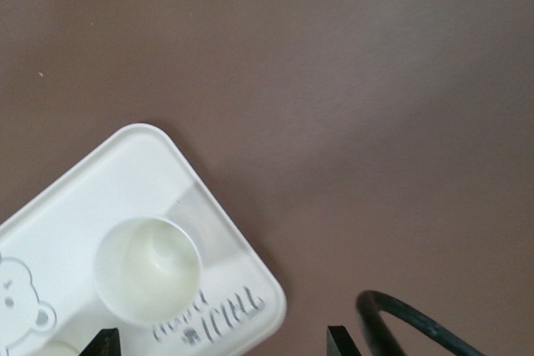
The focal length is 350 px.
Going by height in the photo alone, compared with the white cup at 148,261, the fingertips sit lower.
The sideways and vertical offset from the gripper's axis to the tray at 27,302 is 196 millimetres left and 53 millimetres down.
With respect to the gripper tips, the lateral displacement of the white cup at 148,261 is 77 millimetres left.
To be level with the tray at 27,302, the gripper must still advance 165 millimetres.
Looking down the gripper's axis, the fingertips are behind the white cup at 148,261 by 156 millimetres.
